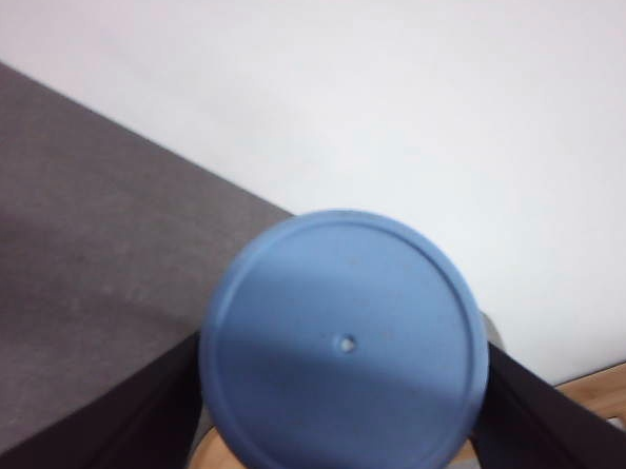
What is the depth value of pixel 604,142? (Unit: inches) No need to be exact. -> Around 25 inches.
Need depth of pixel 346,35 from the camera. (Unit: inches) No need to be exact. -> Roughly 19 inches from the viewpoint.
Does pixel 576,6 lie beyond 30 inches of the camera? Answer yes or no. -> no
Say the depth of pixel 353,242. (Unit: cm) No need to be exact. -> Depth: 10 centimeters.
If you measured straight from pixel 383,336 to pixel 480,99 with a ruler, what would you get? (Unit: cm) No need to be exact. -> About 53 centimeters, straight-line.
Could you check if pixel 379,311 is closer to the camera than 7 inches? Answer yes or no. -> yes
